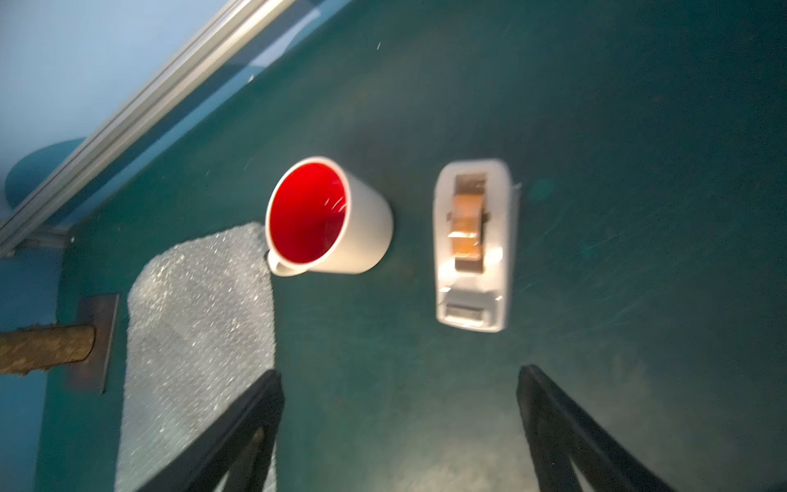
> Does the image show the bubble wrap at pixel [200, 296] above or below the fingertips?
Above
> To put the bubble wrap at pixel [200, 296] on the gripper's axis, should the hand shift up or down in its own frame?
Down
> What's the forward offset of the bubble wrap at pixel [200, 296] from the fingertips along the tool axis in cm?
24.2 cm
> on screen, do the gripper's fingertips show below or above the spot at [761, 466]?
Above
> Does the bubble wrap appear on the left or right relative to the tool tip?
Left
